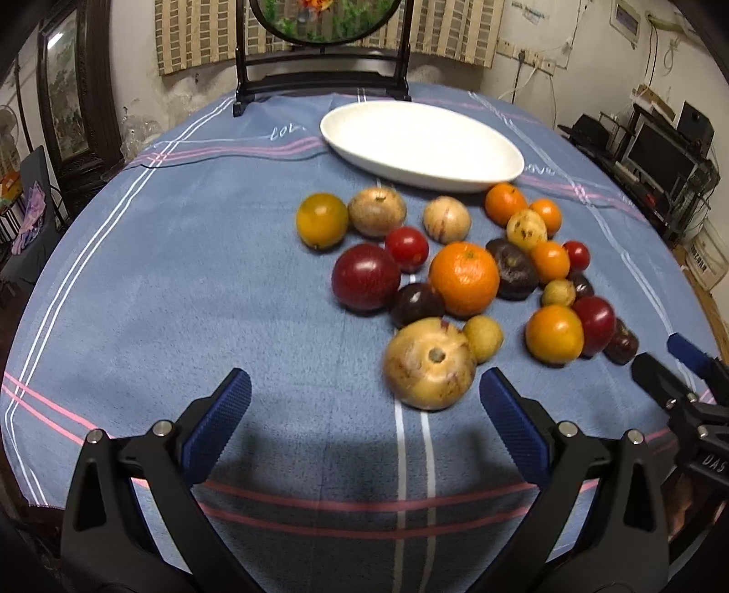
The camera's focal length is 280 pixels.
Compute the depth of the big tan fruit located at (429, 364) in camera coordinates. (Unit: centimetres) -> 12.1 centimetres.
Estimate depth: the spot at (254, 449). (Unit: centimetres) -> 11.0 centimetres.
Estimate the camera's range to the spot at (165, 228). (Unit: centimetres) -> 20.7 centimetres.
